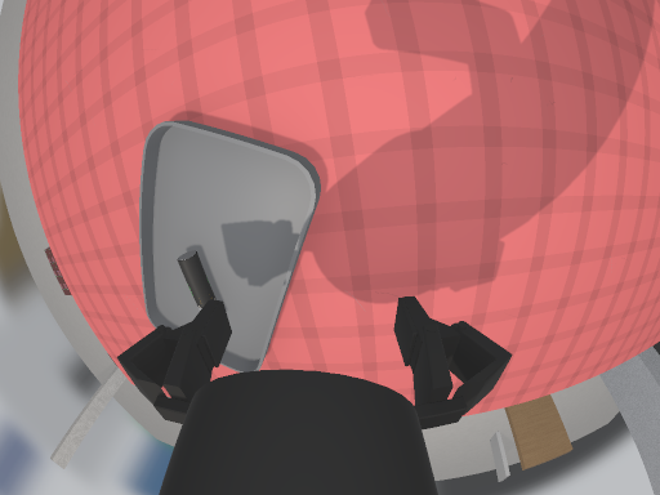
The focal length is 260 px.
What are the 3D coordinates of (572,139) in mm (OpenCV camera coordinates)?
(140, -62, 96)

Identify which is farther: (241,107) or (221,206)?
(221,206)

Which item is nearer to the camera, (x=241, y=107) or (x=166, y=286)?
(x=241, y=107)

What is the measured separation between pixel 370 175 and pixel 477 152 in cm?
5.7

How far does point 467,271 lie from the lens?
0.141 meters

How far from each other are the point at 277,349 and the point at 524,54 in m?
0.251

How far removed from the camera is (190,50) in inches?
4.08

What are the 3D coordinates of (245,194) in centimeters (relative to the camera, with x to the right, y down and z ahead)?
(-4.6, -2.9, 13.5)

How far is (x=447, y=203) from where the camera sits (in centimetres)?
12.6

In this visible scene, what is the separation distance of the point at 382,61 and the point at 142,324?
29.0cm

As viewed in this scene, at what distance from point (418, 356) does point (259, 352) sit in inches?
5.21

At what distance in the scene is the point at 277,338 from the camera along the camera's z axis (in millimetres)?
183

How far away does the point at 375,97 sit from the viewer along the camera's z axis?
0.109 metres

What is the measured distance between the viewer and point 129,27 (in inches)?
3.69

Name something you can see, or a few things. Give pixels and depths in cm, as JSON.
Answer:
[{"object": "tray", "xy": [224, 228], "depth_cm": 14.6}, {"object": "battery", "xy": [196, 279], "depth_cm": 15.0}]

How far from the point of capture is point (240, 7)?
0.300 feet

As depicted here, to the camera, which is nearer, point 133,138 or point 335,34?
point 335,34

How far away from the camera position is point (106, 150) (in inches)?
5.30
